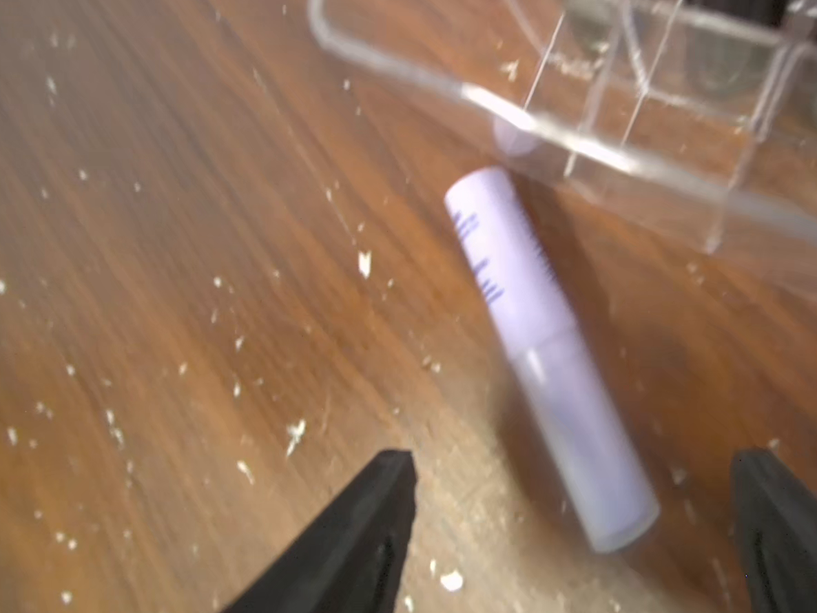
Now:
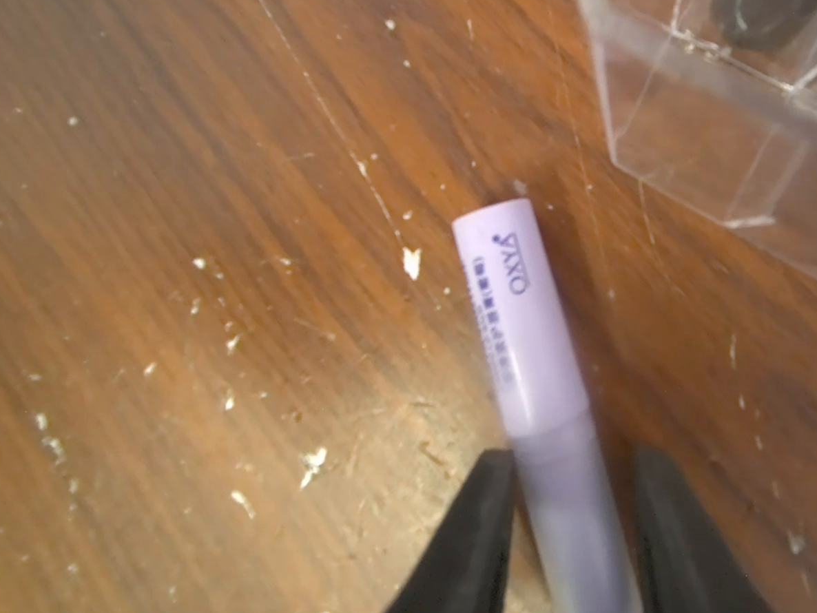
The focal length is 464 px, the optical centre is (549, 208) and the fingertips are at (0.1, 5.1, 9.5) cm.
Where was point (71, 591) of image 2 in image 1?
[126, 553]
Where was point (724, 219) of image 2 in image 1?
[590, 199]
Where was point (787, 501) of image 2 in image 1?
[668, 437]
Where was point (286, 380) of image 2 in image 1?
[276, 367]
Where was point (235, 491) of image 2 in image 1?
[240, 461]
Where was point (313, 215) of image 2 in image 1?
[295, 235]
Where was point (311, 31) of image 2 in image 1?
[293, 98]
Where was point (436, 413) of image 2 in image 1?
[383, 383]
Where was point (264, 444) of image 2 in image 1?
[261, 421]
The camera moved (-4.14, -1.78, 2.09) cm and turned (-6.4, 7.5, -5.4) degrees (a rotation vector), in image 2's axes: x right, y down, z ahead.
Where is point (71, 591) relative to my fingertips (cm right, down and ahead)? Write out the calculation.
Same point in image 1: (126, 553)
Lens distortion: small
With the camera's turn undone = (126, 553) rotated by (6.4, -7.5, 5.4) degrees = (6, 474)
Disparity in y = 474 - 591 = -117 px
Pixels from centre = 474 - 208 = 266 px
Depth = (focal length · move down - pixels from centre · move ahead) / disparity = (464 · (-1.78) - 266 · 2.09) / (-117) = (-825.92 - 555.94) / (-117) = -1381.86 / (-117) = 11.8 cm
Right of the camera ≈ -12.3 cm
Down from the camera ≈ 9.1 cm
From the fingertips = (right, down, depth) - fingertips = (-12.3, 9.1, 11.8) - (0.1, 5.1, 9.5) = (-12.4, 4.0, 2.3) cm
Between the fingers? no
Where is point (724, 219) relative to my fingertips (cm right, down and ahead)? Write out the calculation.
Same point in image 1: (590, 199)
Lens distortion: small
With the camera's turn undone = (590, 199) rotated by (6.4, -7.5, 5.4) degrees = (532, 148)
Disparity in x = 532 - 724 = -192 px
Pixels from centre = 532 - 549 = -17 px
Depth = (focal length · move right - pixels from centre · move ahead) / disparity = (464 · (-4.14) - (-17) · 2.09) / (-192) = (-1920.96 - (-35.53)) / (-192) = -1885.43 / (-192) = 9.8 cm
Right of the camera = (x - centre x) · depth / focal length = (724 - 549) · 9.8 / 464 = 3.7 cm
Down from the camera = (y - centre y) · depth / focal length = (219 - 208) · 9.8 / 464 = 0.2 cm
From the fingertips = (right, down, depth) - fingertips = (3.7, 0.2, 9.8) - (0.1, 5.1, 9.5) = (3.6, -4.9, 0.3) cm
Between the fingers? no
